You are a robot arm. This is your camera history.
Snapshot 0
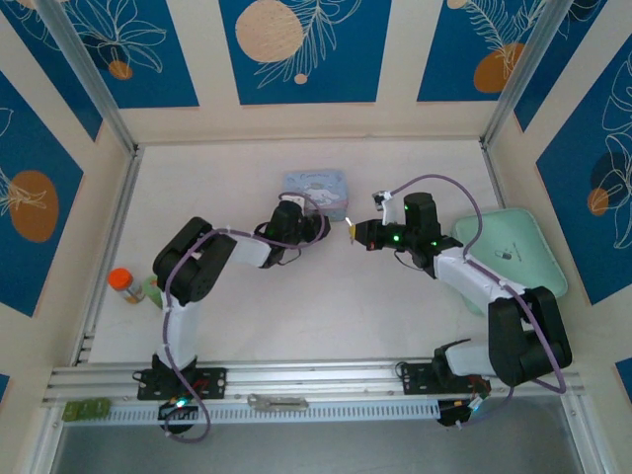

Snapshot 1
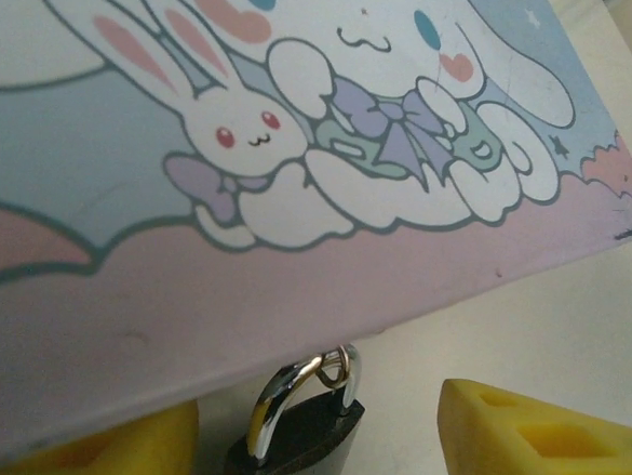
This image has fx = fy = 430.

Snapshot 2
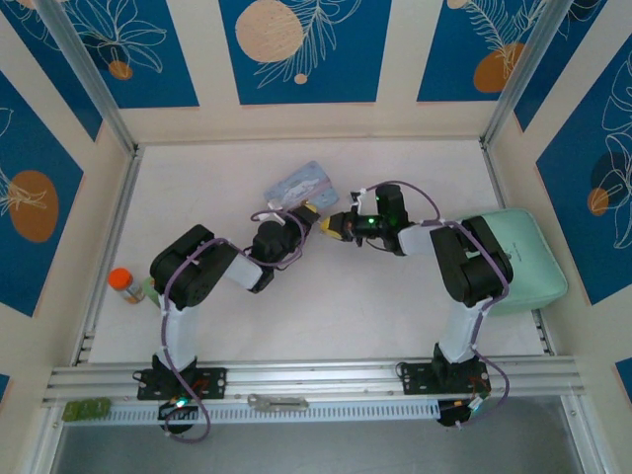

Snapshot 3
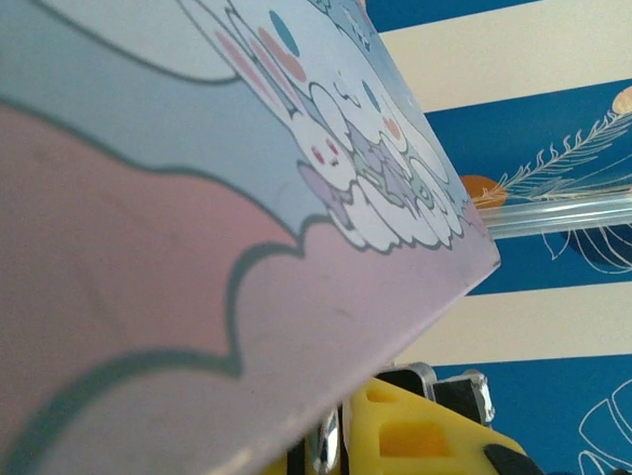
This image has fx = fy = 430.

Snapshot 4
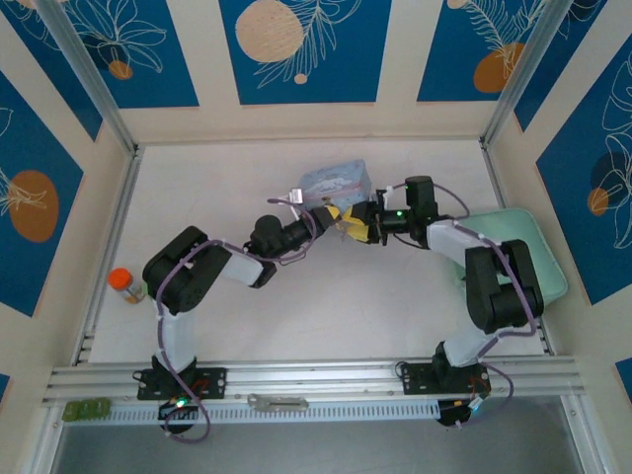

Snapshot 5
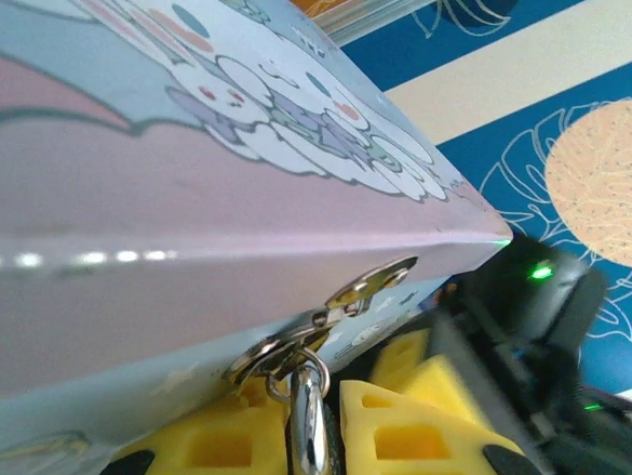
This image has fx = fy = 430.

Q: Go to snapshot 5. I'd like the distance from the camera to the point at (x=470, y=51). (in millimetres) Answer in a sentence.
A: From where the picture was taken, the point at (x=470, y=51) is about 645 mm away.
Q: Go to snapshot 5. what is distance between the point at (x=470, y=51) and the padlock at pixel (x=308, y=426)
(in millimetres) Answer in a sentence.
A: The point at (x=470, y=51) and the padlock at pixel (x=308, y=426) sit about 699 mm from each other.
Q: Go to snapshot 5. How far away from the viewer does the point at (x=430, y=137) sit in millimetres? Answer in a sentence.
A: Along the camera's viewing axis, the point at (x=430, y=137) is 645 mm out.
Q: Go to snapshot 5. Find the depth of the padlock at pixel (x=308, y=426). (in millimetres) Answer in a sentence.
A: By my estimate, the padlock at pixel (x=308, y=426) is 64 mm from the camera.
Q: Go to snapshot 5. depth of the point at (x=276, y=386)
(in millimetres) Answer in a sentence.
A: The camera is separated from the point at (x=276, y=386) by 80 mm.
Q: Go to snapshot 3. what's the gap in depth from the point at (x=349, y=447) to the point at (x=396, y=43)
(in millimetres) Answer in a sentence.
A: Along the optical axis, the point at (x=396, y=43) is offset behind the point at (x=349, y=447) by 361 mm.
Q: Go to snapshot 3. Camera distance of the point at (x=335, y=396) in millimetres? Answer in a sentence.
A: Seen from the camera, the point at (x=335, y=396) lies at a depth of 61 mm.
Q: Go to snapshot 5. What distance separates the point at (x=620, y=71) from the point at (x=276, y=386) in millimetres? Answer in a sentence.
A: From the point at (x=620, y=71) to the point at (x=276, y=386) it is 745 mm.
